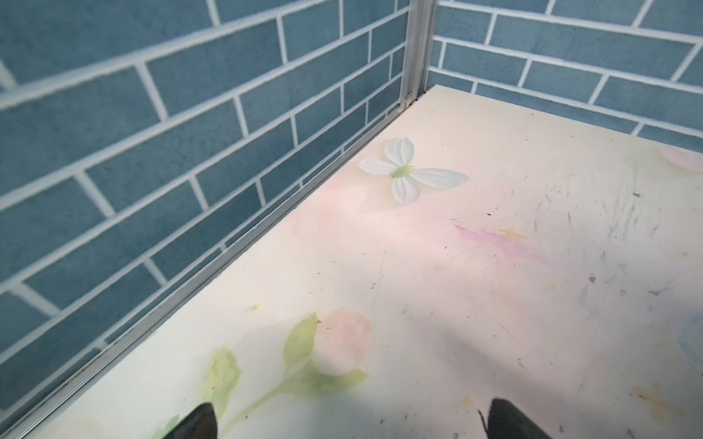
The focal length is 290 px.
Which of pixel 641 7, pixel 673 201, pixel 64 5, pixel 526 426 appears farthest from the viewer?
pixel 641 7

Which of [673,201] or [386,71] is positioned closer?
[673,201]

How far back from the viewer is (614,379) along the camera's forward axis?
0.174 m

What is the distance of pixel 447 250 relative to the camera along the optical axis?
24.7cm

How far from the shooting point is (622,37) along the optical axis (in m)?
0.358

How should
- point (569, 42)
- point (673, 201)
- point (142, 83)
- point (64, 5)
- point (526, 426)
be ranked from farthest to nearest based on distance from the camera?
point (569, 42) → point (673, 201) → point (142, 83) → point (64, 5) → point (526, 426)

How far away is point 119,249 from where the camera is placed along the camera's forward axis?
0.221 meters

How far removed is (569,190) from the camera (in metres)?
0.297

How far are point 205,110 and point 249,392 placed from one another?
201 millimetres

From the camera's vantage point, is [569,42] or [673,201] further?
[569,42]

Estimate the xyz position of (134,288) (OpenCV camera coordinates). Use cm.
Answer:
(-18.2, 5.5, 24.0)

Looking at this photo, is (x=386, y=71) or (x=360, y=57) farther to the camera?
(x=386, y=71)

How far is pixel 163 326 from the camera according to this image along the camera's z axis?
0.203 metres

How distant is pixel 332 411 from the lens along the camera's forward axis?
0.164 m

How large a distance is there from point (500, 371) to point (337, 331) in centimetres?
10.9

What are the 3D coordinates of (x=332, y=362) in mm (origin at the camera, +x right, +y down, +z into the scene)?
(-13, 88, 184)

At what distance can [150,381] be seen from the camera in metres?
0.178

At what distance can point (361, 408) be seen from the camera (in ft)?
0.543

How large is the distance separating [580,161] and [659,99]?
0.142 meters

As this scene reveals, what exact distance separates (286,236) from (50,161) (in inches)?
6.05

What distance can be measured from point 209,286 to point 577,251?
0.303 meters

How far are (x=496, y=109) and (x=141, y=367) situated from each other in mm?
472

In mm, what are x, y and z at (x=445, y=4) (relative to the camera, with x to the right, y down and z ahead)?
(136, -290, 451)
